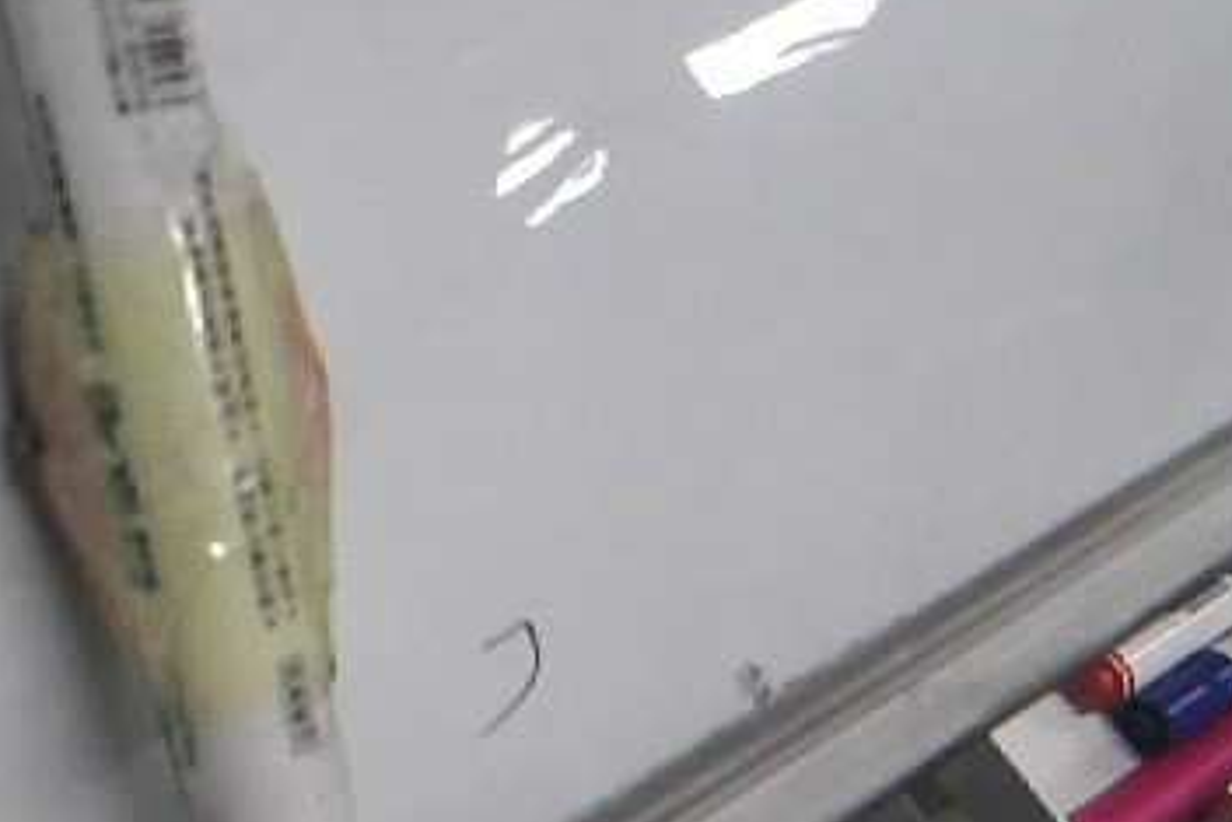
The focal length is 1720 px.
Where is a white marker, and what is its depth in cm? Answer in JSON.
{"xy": [169, 365], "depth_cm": 15.3}
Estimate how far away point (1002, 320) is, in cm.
24.1
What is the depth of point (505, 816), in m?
0.210
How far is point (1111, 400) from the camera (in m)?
0.253
